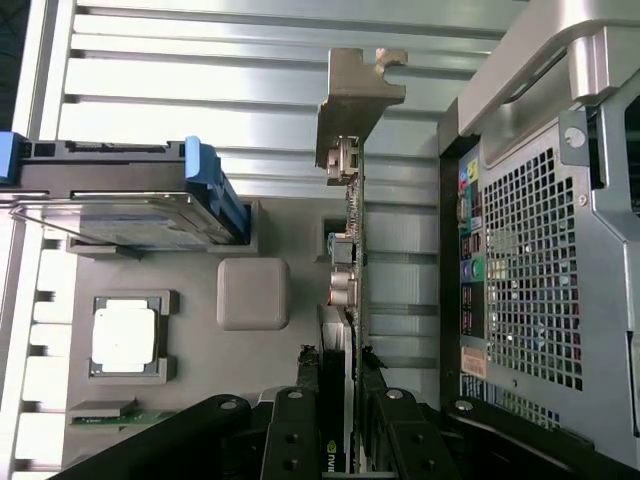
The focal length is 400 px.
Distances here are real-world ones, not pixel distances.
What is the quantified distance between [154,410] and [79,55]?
29.6 centimetres

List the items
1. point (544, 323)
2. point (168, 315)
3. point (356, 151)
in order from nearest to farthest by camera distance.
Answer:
point (356, 151)
point (544, 323)
point (168, 315)

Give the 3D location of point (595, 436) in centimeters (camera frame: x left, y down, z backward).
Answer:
(-10.8, 7.5, -15.2)

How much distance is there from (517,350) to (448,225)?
0.110 meters

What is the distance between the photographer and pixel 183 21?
33.3cm

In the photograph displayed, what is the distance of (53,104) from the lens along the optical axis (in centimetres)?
31.8

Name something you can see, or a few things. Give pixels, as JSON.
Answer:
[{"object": "gpu", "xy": [352, 215]}]

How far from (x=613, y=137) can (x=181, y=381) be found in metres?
0.294

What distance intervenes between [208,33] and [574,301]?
0.331m

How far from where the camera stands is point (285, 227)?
0.306 m

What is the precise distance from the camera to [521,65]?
190mm

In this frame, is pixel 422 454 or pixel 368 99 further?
pixel 368 99

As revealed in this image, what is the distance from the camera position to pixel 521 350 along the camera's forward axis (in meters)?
0.209

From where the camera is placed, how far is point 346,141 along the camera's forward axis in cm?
14.4

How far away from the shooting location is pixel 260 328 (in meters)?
0.158

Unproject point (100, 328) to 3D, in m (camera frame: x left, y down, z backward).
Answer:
(0.153, 0.059, -0.273)

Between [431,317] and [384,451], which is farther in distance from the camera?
[431,317]

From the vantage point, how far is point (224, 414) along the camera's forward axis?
0.096m
